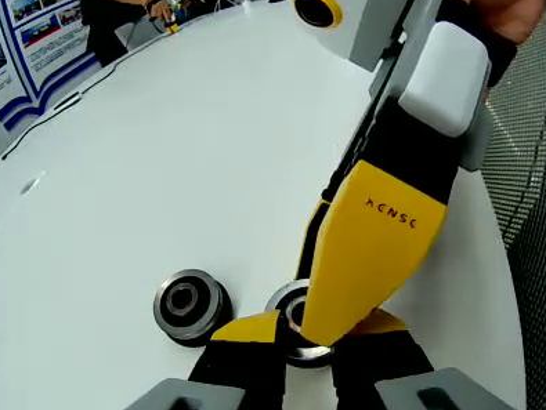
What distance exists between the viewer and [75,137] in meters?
0.460

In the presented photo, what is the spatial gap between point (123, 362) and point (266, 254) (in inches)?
4.66

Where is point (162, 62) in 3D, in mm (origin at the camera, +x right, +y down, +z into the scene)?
(-309, -373, 683)

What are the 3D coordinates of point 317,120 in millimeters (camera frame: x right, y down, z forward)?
(43, -82, 275)

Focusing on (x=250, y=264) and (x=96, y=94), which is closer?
(x=250, y=264)

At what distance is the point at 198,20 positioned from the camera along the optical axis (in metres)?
1.303

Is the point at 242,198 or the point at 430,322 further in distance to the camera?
the point at 242,198

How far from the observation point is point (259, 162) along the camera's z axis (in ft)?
0.819

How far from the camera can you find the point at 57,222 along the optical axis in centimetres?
27.1

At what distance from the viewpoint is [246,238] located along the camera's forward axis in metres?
0.195

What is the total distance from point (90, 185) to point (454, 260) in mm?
367

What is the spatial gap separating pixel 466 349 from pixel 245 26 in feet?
2.972

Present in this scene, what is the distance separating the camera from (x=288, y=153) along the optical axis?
0.815ft

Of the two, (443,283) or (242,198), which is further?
(242,198)

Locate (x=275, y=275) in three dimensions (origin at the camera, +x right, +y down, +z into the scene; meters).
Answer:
(0.001, 0.042, 0.170)

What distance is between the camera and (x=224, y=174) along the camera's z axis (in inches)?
9.83

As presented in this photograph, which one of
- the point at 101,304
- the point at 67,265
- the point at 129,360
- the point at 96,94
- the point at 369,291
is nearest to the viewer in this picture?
the point at 369,291

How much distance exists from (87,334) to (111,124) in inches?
14.87

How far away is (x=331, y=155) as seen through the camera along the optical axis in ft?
0.765

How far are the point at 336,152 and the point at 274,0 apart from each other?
1324 mm

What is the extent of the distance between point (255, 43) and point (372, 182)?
598 mm

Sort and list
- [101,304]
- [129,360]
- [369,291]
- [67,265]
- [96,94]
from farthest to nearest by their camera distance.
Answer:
[96,94], [67,265], [101,304], [129,360], [369,291]

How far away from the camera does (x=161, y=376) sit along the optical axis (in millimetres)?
137
